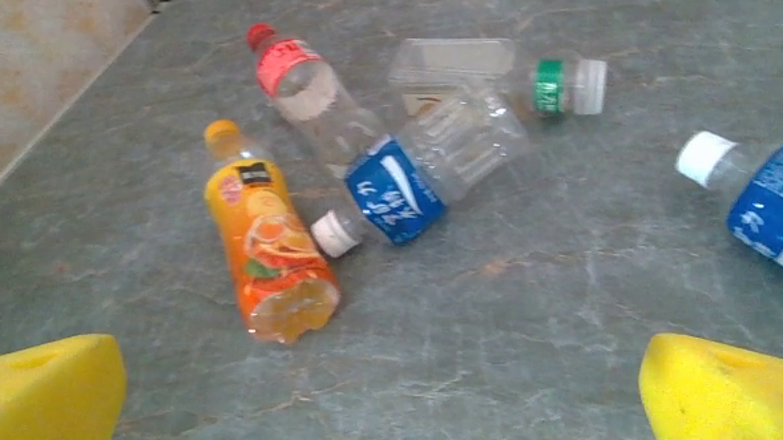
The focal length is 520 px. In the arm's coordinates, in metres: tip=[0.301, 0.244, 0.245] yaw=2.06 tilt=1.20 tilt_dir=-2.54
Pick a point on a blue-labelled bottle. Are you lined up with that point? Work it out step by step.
Blue-labelled bottle: pixel (757, 177)
Going straight down, the gripper lands: below the image
Error right in the image ≈ 0.160 m
Error up in the image ≈ 0.144 m
Image right, in the arm's axes = (cos(yaw), sin(yaw)) = (cos(2.06), sin(2.06)) = (-0.470, 0.883)
Image up, in the arm's axes = (-sin(yaw), cos(yaw)) = (-0.883, -0.470)
Move = error right · image right + error up · image up = 0.160 · (-0.470, 0.883) + 0.144 · (-0.883, -0.470) = (-0.202, 0.074) m
Target = tip + move = (0.301, 0.244) + (-0.202, 0.074) = (0.099, 0.318) m
Length of the move = √((-0.202)² + 0.074²) = 0.215 m
Lined up (within 0.02 m)? 0.215 ≥ 0.02, so no
